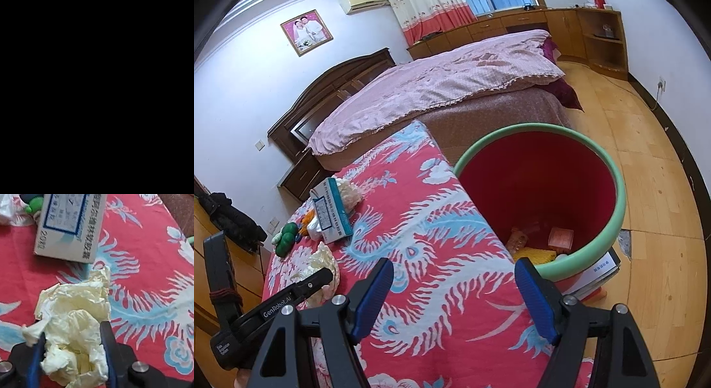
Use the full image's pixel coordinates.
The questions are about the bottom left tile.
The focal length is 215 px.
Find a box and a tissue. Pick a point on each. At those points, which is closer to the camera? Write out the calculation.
Box: pixel (73, 205), depth ≈ 16.1 cm
Tissue: pixel (74, 323), depth ≈ 10.5 cm
Depths: 10.5 < 16.1
Closer: tissue
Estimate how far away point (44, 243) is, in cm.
16.2
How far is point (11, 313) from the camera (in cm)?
14.4
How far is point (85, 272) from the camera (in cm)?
18.3
